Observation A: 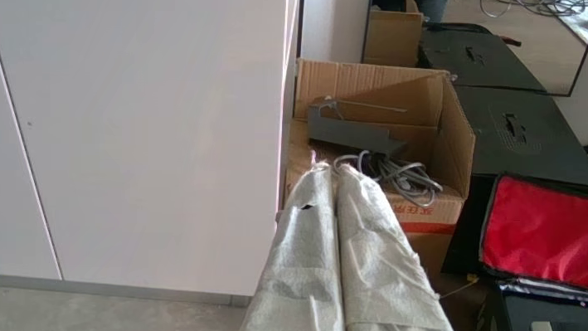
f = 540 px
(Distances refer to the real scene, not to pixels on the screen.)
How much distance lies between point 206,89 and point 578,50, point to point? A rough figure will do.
About 950 mm, straight-line.
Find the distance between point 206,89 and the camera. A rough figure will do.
667 mm, roughly.
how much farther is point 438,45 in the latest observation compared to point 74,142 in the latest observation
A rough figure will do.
521 mm.
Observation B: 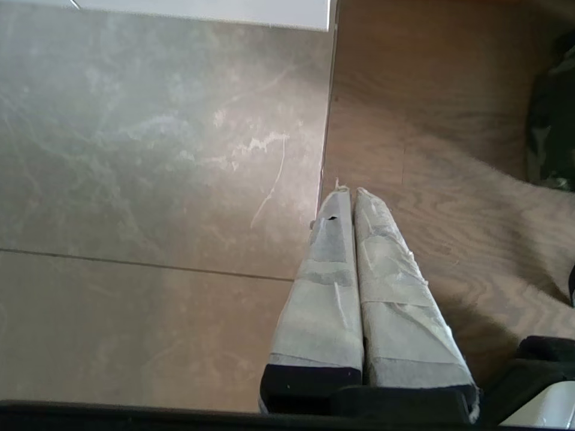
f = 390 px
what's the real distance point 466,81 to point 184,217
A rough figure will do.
That's roughly 516 mm.
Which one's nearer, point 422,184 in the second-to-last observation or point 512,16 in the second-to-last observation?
It looks like point 422,184 in the second-to-last observation is nearer.
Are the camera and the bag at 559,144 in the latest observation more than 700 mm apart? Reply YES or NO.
NO.
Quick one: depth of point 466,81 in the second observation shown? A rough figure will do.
The depth is 623 mm.
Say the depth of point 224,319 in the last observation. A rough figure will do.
The camera is 606 mm from point 224,319 in the last observation.
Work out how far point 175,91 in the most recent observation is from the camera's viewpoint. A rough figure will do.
661 mm.
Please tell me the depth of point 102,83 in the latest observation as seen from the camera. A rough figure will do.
Estimated at 673 mm.
